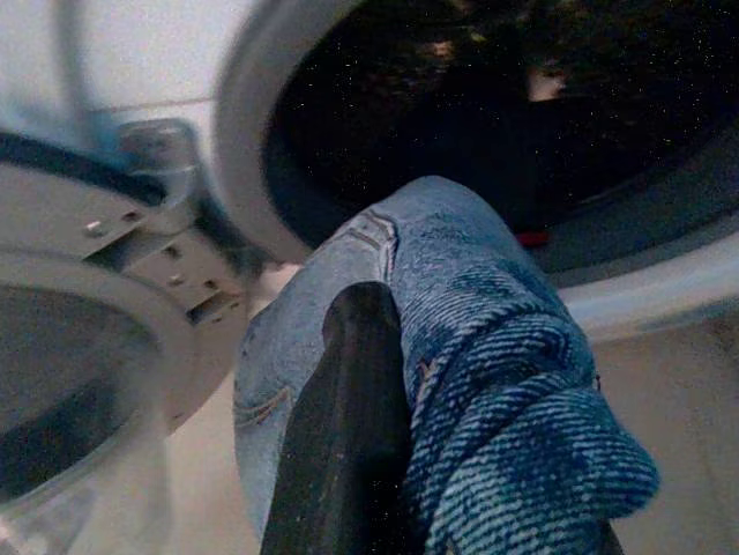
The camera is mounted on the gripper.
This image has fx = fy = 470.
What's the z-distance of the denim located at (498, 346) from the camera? Its depth is about 61 mm.
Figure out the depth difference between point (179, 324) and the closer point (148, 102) 122 mm, approximately.
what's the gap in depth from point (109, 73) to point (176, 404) Estimated 198 mm.
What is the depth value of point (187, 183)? Point (187, 183) sits about 248 mm away.
